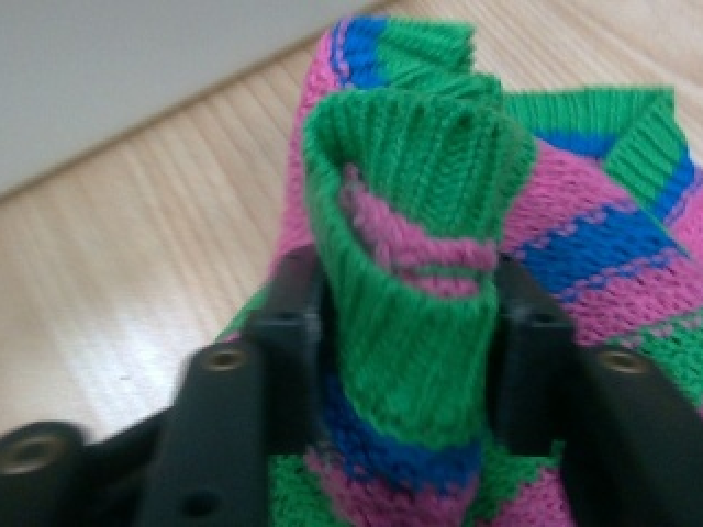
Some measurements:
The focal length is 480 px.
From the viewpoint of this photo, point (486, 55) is 6.2 in away.
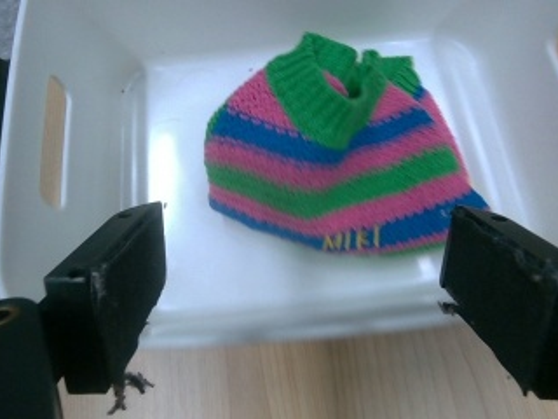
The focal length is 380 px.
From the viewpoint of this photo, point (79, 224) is 7.6 in away.
